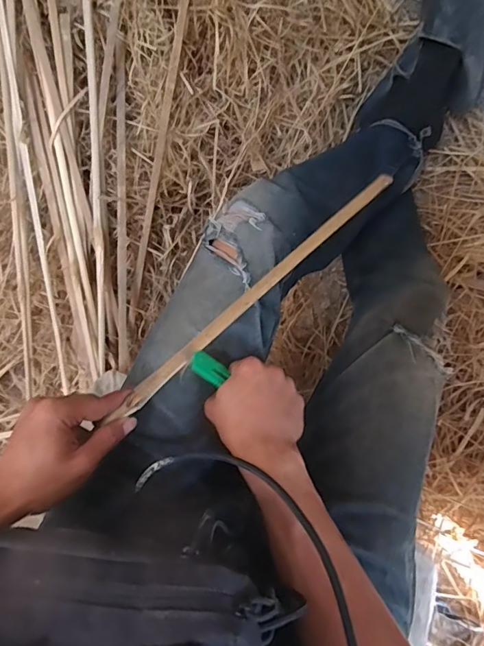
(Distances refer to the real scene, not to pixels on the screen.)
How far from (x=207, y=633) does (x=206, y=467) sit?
22.2cm

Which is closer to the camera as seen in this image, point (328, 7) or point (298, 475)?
point (298, 475)

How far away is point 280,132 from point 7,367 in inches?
25.61

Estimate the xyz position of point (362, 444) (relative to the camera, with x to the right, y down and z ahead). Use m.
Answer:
(0.132, 0.133, 0.496)

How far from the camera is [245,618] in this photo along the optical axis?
9.77 inches

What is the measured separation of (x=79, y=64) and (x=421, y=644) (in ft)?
3.069

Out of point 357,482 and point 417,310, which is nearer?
point 357,482

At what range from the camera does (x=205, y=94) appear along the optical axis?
75.4 centimetres

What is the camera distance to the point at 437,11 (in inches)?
27.08

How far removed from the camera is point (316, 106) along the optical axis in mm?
833

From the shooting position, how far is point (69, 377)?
80.1cm

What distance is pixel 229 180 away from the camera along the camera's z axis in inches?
31.30

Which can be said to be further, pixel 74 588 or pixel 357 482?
pixel 357 482

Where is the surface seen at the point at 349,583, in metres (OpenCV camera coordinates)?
(0.086, 0.208, 0.361)

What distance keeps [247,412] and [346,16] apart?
0.727m

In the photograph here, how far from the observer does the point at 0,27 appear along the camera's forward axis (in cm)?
66.1

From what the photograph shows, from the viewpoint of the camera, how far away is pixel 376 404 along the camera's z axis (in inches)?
20.30

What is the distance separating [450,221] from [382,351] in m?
0.417

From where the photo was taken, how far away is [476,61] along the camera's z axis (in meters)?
0.730

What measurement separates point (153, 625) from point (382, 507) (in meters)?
0.294

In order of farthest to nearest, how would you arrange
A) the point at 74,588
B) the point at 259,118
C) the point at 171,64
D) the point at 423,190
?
the point at 423,190
the point at 259,118
the point at 171,64
the point at 74,588

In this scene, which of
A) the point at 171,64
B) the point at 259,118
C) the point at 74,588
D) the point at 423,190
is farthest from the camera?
the point at 423,190

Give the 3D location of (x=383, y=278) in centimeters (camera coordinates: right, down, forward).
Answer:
(19.3, -6.0, 61.6)
